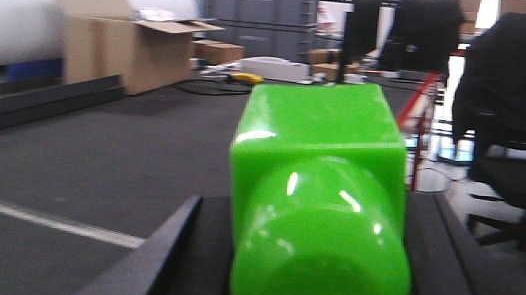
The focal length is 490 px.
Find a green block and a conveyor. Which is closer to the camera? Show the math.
Green block: at (320, 139), depth ~ 9.4 cm
Conveyor: at (100, 158), depth ~ 106.7 cm
Depths: 9.4 < 106.7
Answer: green block
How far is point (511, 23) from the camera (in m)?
2.38
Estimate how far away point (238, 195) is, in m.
0.09
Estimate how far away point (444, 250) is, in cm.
9.3
